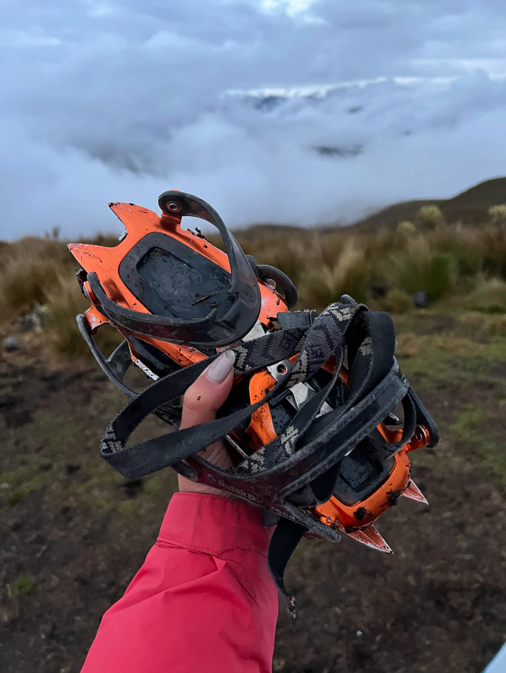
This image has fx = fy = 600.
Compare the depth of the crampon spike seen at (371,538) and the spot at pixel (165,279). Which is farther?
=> the spot at pixel (165,279)
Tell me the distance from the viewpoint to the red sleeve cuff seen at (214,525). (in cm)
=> about 41.3cm
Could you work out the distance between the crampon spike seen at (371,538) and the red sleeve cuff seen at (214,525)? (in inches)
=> about 4.4in
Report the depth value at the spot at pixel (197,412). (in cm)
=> about 40.4cm
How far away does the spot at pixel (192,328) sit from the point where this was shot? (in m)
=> about 0.425m
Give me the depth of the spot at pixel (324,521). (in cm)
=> about 39.2cm
